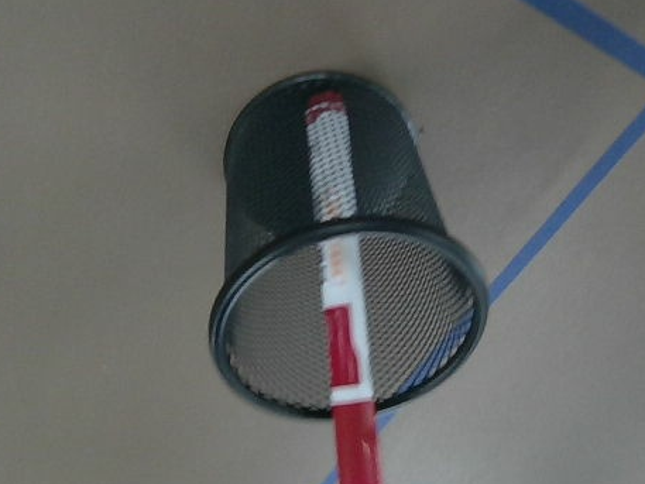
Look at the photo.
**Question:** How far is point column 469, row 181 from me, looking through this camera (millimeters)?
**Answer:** 308

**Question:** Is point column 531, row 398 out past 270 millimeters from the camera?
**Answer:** yes

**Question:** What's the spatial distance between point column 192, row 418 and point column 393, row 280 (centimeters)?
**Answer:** 23.2

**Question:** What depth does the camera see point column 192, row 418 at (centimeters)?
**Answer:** 40.5

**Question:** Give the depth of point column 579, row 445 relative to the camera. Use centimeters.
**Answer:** 47.6

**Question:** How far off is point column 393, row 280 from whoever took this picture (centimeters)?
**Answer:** 22.2

